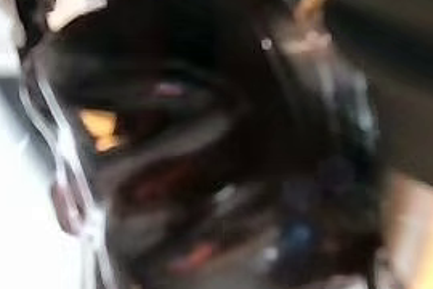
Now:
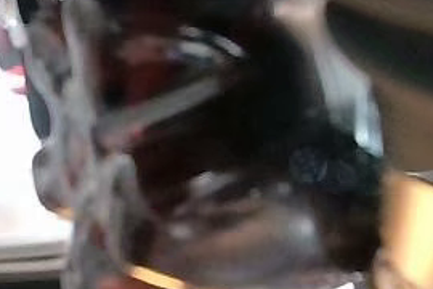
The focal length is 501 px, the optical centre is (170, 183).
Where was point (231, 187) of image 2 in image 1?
moved
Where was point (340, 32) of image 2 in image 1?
on the gripper
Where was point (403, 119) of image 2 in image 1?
on the gripper
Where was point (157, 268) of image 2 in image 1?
moved
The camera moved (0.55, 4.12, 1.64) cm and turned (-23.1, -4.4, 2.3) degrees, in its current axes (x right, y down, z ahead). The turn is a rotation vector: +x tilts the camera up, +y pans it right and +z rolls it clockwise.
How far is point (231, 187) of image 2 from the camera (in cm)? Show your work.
Match in image 1: it moved, so can't triangulate
Estimated depth ≈ 9.0 cm
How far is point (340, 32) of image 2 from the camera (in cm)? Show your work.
Match in image 1: it moves with the camera, so can't triangulate
Estimated depth ≈ 6.5 cm
